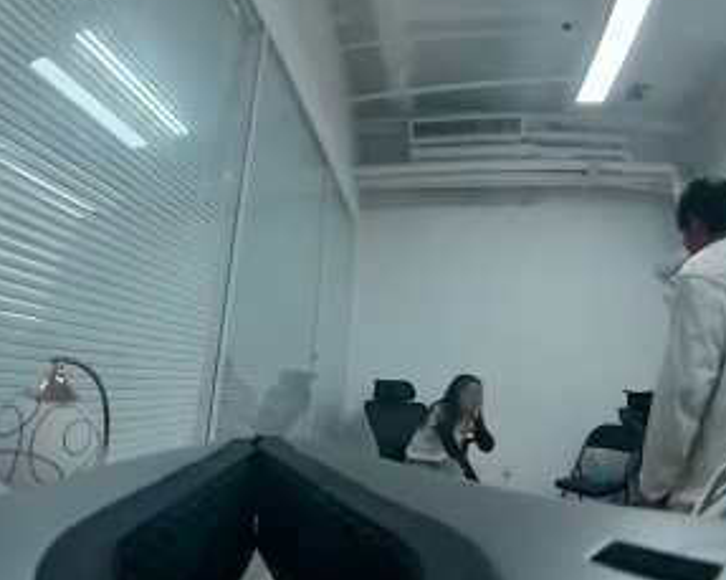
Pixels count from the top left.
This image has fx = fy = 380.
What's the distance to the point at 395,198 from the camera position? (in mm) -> Close to 3500 mm.
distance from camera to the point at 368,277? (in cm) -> Depth: 333.8 cm.
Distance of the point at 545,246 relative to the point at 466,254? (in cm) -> ~71.6 cm
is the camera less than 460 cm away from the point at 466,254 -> Yes
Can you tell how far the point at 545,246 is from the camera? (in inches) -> Maybe 133.2 in.
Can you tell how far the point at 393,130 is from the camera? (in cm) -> Approximately 323.1 cm.
